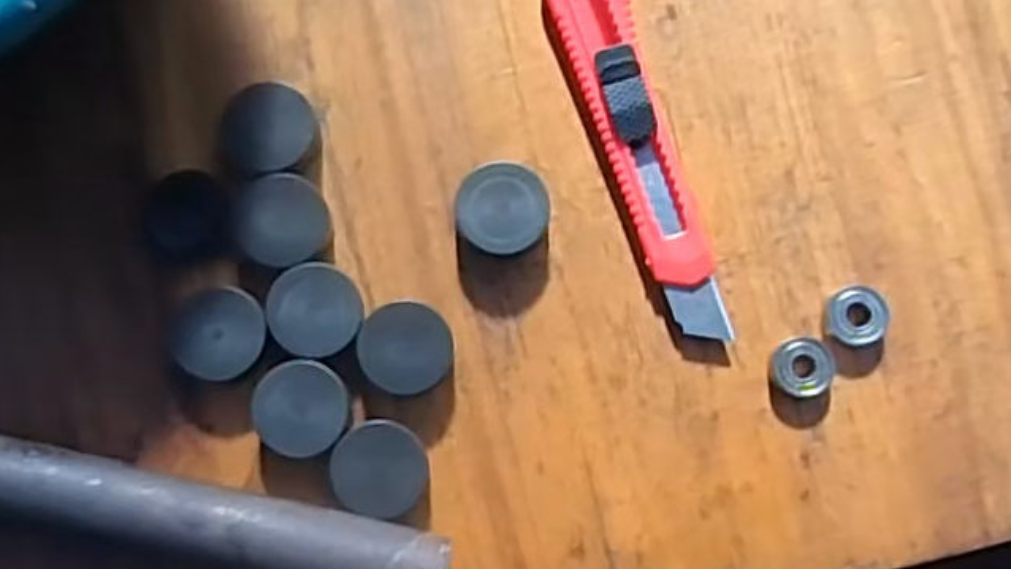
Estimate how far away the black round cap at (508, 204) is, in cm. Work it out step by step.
Edge pixels: (453, 210), (550, 210)
Real size ≈ 3.4 cm
Size in the image = 550 - 453 = 97 px
Focal length ≈ 980 px
Distance from the camera = focal length * real size / size in the image = 980 * 3.4 / 97 = 34.4 cm
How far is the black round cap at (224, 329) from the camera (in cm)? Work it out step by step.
Edge pixels: (170, 335), (266, 335)
Real size ≈ 3.4 cm
Size in the image = 266 - 170 = 96 px
Distance from the camera = focal length * real size / size in the image = 980 * 3.4 / 96 = 34.7 cm
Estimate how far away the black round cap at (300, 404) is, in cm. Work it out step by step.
Edge pixels: (250, 409), (350, 409)
Real size ≈ 3.5 cm
Size in the image = 350 - 250 = 100 px
Distance from the camera = focal length * real size / size in the image = 980 * 3.5 / 100 = 34.3 cm
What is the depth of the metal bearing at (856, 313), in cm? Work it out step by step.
Edge pixels: (823, 318), (890, 318)
Real size ≈ 2.3 cm
Size in the image = 890 - 823 = 67 px
Distance from the camera = focal length * real size / size in the image = 980 * 2.3 / 67 = 33.6 cm
